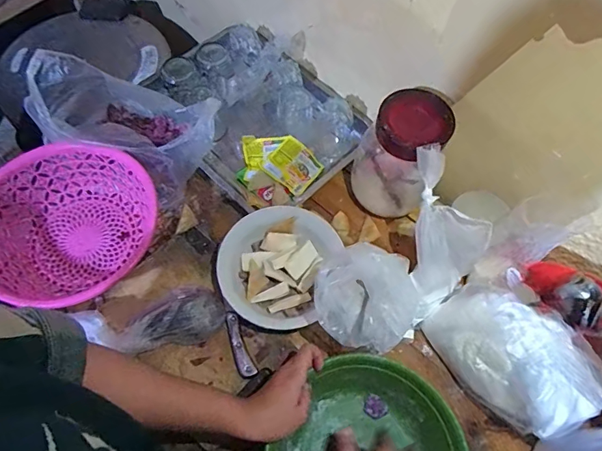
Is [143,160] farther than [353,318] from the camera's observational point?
Yes

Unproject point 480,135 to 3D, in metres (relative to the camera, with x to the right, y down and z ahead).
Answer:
(0.251, -0.126, 0.621)

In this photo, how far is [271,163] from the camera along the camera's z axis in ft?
2.527

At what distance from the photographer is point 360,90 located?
78.3 centimetres

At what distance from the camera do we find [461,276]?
2.221 ft

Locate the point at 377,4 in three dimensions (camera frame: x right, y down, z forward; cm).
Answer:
(11.0, -31.8, 63.1)

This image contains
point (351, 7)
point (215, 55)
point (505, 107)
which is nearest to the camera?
point (505, 107)

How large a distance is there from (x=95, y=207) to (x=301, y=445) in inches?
19.59

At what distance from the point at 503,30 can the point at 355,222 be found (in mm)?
354

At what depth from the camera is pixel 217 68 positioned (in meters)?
0.804

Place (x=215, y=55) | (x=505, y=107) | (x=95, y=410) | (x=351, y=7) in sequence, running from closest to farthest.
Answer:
(x=95, y=410)
(x=505, y=107)
(x=351, y=7)
(x=215, y=55)

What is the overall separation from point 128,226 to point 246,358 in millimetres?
301

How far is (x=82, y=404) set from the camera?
1.187 ft

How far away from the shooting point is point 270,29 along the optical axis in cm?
80.9

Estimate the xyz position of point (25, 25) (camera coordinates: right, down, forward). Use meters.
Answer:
(-0.704, -0.512, 1.098)

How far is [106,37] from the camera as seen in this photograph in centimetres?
102.5

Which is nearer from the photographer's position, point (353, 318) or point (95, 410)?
point (95, 410)

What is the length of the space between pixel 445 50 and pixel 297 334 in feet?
1.501

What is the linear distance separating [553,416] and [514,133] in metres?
0.356

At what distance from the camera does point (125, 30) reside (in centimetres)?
101.9

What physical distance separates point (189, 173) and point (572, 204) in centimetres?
55.1

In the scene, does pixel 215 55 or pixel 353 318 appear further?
pixel 215 55

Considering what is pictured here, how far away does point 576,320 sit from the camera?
0.562 metres
